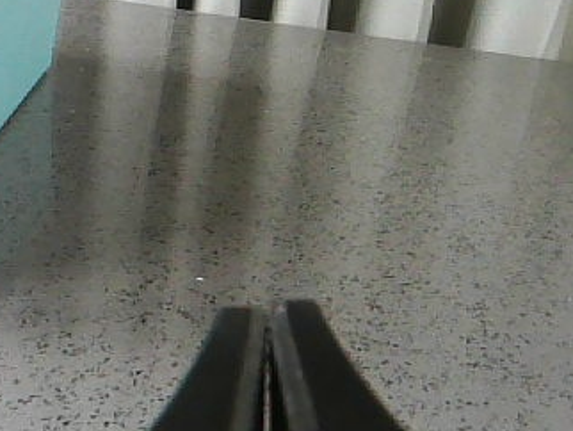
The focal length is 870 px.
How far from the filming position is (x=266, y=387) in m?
0.10

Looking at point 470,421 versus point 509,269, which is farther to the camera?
point 509,269

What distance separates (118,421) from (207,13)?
0.53m

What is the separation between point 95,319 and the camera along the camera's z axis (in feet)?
1.11

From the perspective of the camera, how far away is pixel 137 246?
1.281 feet

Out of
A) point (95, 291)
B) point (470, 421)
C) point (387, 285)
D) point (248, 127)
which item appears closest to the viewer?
point (470, 421)

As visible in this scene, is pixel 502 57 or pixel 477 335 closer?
pixel 477 335

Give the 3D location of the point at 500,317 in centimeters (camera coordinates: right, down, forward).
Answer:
(9.2, 4.4, 38.2)

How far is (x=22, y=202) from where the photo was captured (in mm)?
410

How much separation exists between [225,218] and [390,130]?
0.579 ft

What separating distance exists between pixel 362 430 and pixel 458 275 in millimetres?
335

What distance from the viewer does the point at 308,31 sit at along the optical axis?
747 millimetres

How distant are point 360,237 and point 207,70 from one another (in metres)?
0.24

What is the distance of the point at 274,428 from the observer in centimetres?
10.7

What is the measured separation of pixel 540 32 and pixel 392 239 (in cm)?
43.0

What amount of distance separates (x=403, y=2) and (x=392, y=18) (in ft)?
0.06

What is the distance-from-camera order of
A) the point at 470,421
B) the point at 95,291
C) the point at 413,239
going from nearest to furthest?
the point at 470,421, the point at 95,291, the point at 413,239

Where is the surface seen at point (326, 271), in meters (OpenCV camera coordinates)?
(0.018, 0.025, 0.396)

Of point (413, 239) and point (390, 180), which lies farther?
point (390, 180)

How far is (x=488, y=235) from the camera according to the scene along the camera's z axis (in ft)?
1.47

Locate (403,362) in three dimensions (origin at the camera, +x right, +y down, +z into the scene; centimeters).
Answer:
(4.5, 5.6, 34.3)

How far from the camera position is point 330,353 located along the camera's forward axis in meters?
0.10

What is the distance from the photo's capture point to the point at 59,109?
1.698ft
